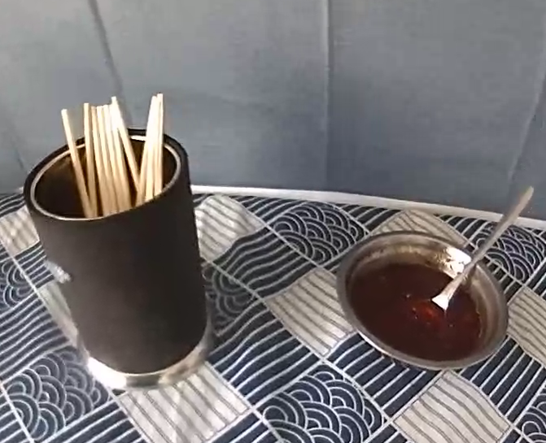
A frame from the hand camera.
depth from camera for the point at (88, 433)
That's 32.2 cm.

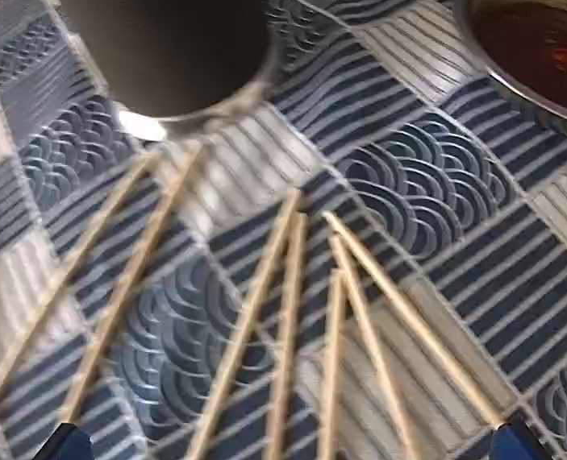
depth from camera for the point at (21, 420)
That's 21.2 cm.

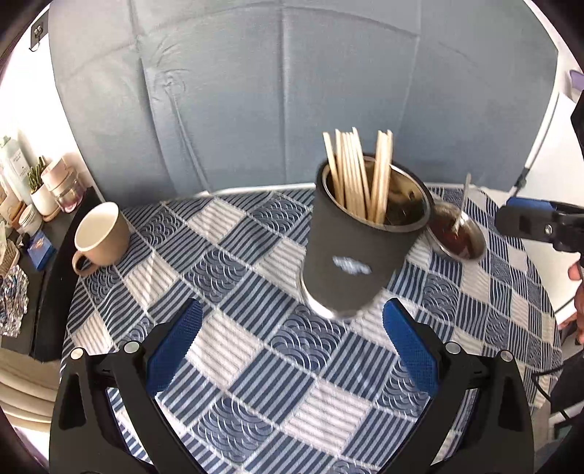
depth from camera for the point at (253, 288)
That's 28.3 cm.

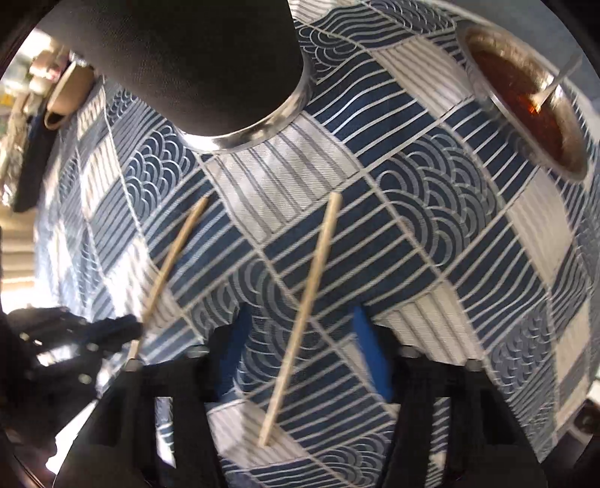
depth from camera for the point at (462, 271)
That's 11.2 cm.

